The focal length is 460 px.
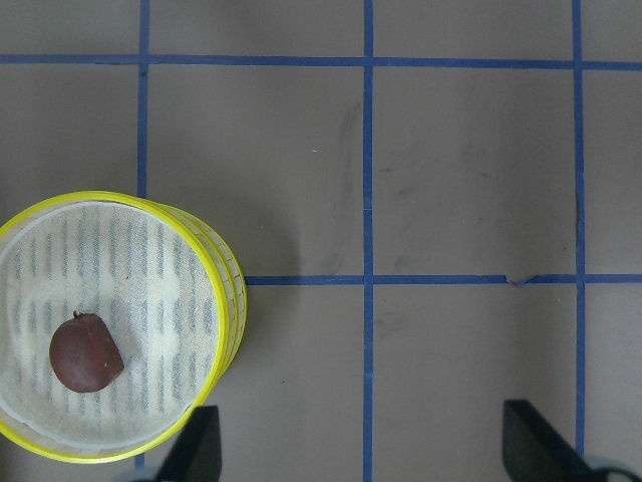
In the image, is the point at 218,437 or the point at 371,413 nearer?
the point at 218,437

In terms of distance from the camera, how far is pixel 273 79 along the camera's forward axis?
0.501 metres

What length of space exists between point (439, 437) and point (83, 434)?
0.354m

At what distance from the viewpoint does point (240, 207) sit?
49.9 cm

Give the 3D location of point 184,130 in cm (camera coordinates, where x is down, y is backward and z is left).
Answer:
(-11.6, -49.7, 15.3)

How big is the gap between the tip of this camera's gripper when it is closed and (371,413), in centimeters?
37.0

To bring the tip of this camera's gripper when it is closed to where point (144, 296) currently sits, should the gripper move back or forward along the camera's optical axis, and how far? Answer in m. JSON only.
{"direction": "forward", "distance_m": 0.251}

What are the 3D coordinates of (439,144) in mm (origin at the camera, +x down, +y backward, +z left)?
(-103, -509, -124)

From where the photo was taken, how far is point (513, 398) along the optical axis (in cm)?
51.0

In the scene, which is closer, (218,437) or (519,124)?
(218,437)

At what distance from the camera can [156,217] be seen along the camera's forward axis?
0.373 meters

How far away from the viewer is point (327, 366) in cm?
50.2

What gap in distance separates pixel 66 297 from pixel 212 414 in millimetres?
332

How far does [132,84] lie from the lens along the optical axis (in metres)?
0.495

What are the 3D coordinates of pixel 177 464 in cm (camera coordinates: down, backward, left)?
(5.4, -11.1, 3.6)

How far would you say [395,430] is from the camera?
0.505 meters

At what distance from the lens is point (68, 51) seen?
0.492 m

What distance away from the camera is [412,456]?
50.5 cm

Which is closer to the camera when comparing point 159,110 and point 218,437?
point 218,437

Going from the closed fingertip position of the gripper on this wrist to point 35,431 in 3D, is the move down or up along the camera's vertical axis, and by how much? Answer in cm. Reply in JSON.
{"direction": "down", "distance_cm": 10.2}

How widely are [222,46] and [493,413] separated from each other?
1.629 ft

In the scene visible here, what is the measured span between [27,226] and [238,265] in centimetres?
19.3

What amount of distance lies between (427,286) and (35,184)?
17.10 inches

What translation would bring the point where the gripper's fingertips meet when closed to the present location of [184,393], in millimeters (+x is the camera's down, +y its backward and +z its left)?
(77, -251, 137)

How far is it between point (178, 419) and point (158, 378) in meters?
0.039
